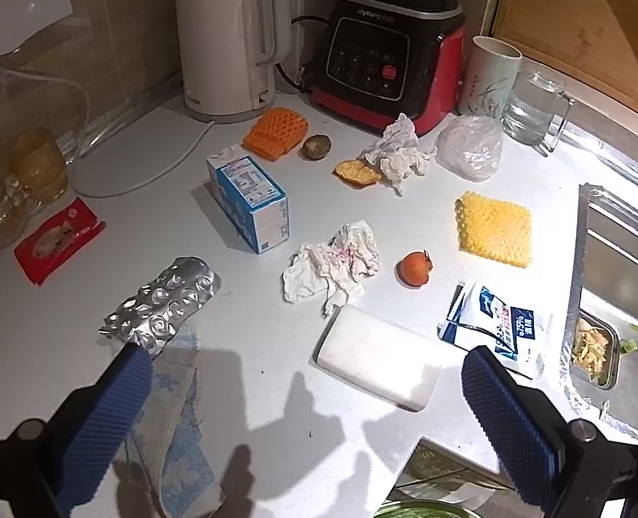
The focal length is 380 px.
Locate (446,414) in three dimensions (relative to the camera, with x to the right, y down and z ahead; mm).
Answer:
(110, 134, 297)

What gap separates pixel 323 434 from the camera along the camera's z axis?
0.285 metres

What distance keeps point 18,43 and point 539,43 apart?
0.854 meters

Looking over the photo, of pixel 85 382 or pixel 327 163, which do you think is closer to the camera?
pixel 85 382

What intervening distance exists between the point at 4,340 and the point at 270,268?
31.2 cm

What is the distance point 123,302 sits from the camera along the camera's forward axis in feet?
1.141

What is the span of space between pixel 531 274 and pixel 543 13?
540 mm

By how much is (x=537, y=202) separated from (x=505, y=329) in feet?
0.756

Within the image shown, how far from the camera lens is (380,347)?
31.5 centimetres

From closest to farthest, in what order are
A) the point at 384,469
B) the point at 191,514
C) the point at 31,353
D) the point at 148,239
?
1. the point at 191,514
2. the point at 384,469
3. the point at 31,353
4. the point at 148,239

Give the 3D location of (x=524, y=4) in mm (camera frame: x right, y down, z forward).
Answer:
(404, -485, 535)

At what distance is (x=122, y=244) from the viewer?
393 mm

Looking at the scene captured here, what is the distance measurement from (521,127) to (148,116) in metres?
0.626

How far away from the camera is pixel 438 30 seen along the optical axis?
0.419m

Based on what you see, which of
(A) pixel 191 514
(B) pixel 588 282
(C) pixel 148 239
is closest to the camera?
(A) pixel 191 514

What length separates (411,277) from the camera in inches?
14.51

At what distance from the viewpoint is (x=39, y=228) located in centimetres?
39.6

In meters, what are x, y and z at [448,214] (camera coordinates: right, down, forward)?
(0.157, -0.053, 0.443)

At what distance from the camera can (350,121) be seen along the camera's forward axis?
55.5 centimetres

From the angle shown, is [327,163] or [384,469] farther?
[327,163]

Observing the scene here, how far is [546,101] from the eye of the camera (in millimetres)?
500

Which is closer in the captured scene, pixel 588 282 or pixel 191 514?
pixel 191 514

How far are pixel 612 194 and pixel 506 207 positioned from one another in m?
0.279
